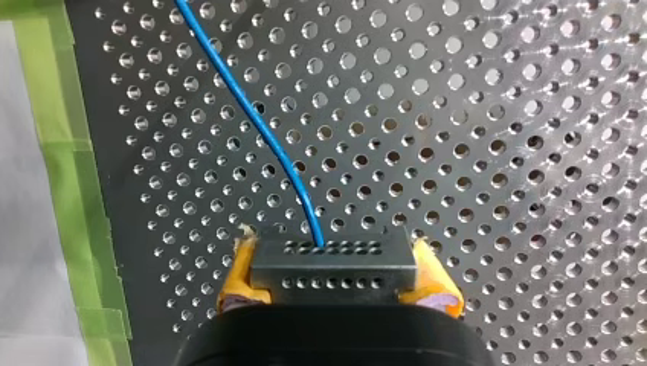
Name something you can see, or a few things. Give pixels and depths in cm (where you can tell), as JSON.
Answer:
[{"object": "grey connector block", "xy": [333, 258], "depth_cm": 11.5}, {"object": "blue cable", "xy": [255, 119]}]

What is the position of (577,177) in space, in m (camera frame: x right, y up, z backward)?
(0.146, 0.011, -0.267)

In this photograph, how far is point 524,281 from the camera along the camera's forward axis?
0.288 meters

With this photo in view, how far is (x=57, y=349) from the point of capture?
14.57 inches

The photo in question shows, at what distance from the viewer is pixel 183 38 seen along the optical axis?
0.282 metres

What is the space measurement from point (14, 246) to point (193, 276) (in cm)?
14.6

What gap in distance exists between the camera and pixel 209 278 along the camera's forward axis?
1.066 feet

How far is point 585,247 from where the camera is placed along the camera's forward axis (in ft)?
0.905

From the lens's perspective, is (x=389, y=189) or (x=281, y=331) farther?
(x=389, y=189)

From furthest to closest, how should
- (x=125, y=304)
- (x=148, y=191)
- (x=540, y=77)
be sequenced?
1. (x=125, y=304)
2. (x=148, y=191)
3. (x=540, y=77)

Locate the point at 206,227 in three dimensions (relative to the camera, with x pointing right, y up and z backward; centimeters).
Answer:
(-8.1, -2.2, -31.5)

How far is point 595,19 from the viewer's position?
243 mm

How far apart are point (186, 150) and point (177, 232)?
0.059 metres

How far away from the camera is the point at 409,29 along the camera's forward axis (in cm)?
26.0

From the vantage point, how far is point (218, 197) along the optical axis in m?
0.307

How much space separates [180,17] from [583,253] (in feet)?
0.923

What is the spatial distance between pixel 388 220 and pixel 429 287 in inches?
7.08

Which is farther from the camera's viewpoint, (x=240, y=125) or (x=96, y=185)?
(x=96, y=185)
